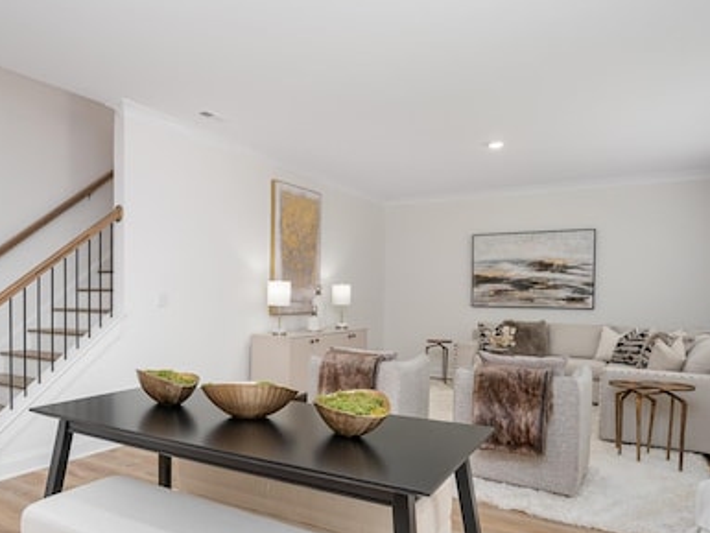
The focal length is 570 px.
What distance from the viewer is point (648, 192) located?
285 inches

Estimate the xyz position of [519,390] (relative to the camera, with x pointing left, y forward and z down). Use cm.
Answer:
(-96, 353, 74)

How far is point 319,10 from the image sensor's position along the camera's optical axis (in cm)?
283

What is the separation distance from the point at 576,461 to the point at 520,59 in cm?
238

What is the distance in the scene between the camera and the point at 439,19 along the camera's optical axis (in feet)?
9.81

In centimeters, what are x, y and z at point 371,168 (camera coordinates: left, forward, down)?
(-16, 647, -109)

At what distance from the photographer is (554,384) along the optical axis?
3535 mm

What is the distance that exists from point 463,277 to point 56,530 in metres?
6.85

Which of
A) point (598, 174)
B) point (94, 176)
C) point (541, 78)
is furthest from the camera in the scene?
point (598, 174)

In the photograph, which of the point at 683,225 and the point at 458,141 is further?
the point at 683,225

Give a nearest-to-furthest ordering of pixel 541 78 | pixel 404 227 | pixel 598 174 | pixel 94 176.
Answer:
pixel 541 78, pixel 94 176, pixel 598 174, pixel 404 227

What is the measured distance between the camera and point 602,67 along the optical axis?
12.2ft

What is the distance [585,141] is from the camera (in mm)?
5503

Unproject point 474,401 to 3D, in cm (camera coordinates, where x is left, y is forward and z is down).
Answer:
(-73, 365, 84)

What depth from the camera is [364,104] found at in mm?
4278

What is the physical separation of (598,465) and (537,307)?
372cm

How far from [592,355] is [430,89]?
14.5 ft

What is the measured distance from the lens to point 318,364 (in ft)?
13.9

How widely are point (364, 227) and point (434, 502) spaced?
6.07 metres

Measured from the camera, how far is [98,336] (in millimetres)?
3909

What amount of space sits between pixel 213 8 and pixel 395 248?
6.04m

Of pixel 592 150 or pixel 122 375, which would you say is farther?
pixel 592 150
